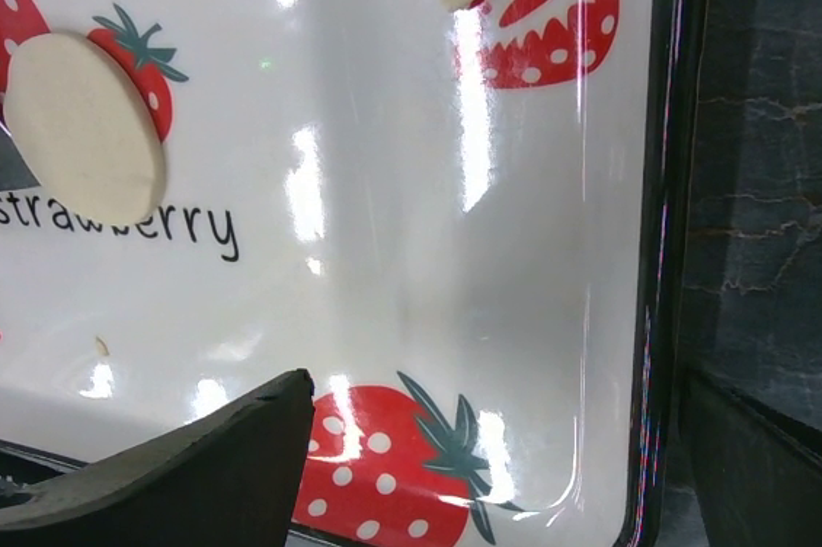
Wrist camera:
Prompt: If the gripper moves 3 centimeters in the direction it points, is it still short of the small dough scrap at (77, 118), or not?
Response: Yes

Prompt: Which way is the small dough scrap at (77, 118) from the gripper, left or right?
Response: left

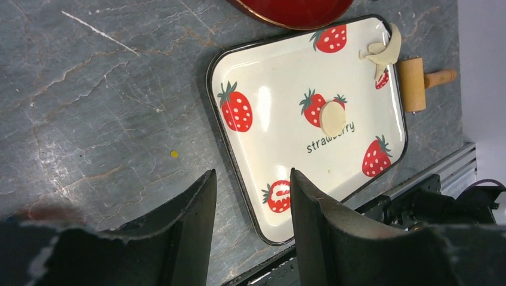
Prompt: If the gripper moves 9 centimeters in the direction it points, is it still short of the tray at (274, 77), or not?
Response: Yes

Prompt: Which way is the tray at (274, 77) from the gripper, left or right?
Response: right

